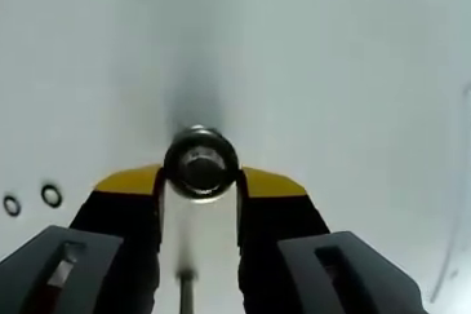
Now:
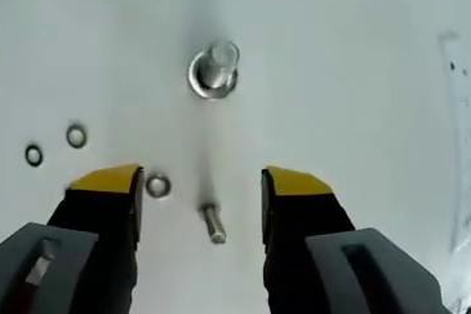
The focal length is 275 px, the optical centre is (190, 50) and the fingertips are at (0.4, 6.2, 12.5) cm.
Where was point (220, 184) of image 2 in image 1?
[201, 254]
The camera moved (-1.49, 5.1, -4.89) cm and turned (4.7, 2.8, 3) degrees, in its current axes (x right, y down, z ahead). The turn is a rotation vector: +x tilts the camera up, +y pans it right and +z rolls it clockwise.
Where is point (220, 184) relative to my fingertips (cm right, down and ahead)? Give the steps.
Match in image 1: (201, 254)
Lens distortion: too large to triangulate
Depth ≈ 19.0 cm
Right of the camera ≈ 2.2 cm
Down from the camera ≈ 10.1 cm
Offset = (right, down, depth) - fingertips = (2.2, 10.1, 19.0) - (0.4, 6.2, 12.5) = (1.8, 3.9, 6.5) cm
Between the fingers? no
